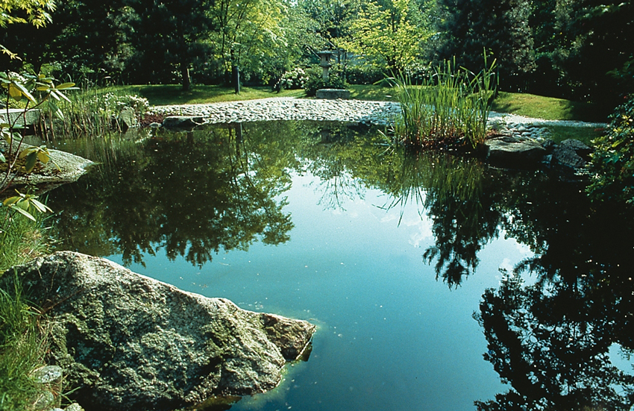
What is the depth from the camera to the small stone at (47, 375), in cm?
211.9
